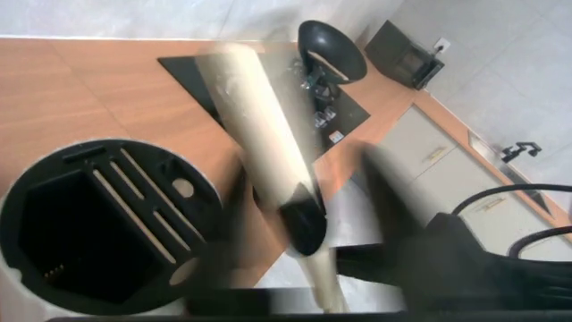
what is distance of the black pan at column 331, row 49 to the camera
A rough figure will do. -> 1.1 m
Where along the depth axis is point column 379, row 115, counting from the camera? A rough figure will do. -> 1.2 m
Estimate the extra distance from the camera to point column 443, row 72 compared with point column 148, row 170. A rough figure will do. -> 1.6 m
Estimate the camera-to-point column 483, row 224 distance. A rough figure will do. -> 1.6 m
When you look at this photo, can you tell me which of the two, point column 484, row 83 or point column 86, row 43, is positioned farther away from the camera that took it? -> point column 484, row 83
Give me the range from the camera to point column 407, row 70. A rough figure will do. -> 1.7 m
